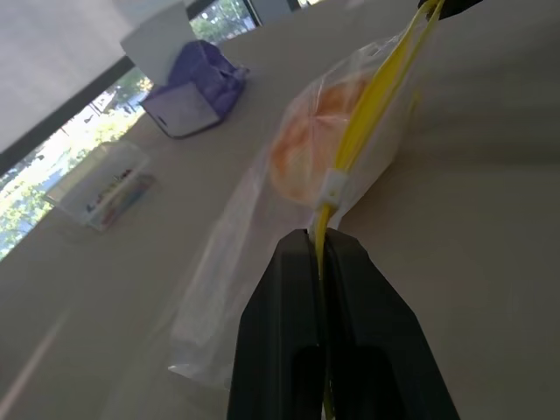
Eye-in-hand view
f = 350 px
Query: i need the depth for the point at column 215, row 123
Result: Roughly 41.3 centimeters from the viewpoint.
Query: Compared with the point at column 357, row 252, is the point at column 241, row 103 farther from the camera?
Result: yep
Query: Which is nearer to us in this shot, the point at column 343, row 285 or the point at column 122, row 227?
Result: Pretty sure it's the point at column 343, row 285.
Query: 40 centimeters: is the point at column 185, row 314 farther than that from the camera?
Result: nope
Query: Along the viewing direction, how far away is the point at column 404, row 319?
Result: It's about 6.4 centimeters away.
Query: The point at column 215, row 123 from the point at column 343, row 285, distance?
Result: Roughly 37.7 centimeters in a straight line.
